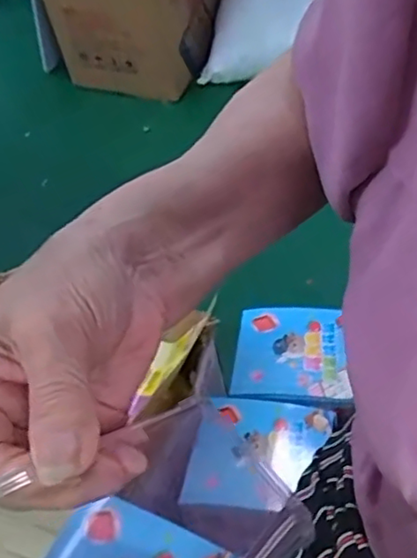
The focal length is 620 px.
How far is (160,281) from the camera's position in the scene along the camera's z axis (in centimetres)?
27.7

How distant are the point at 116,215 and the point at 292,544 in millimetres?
278

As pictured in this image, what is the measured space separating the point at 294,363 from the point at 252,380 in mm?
60

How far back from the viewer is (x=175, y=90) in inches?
69.79

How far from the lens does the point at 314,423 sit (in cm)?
74.3

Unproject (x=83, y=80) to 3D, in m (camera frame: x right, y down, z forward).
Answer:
(-0.311, -0.500, 1.758)

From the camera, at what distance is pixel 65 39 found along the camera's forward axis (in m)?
1.64

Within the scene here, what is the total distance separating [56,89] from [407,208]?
171.7 centimetres

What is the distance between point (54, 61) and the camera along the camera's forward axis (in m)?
1.74

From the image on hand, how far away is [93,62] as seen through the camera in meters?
1.71

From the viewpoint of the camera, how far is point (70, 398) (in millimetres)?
210

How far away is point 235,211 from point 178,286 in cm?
5.4

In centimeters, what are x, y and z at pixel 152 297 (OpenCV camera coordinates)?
(-2.3, 0.9, 27.1)

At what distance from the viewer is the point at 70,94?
186.6cm

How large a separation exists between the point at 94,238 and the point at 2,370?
0.06 meters

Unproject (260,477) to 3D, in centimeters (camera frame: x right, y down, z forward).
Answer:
(6.1, 23.3, 70.4)

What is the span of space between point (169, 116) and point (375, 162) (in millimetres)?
1485

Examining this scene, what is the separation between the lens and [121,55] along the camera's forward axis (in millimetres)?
1595
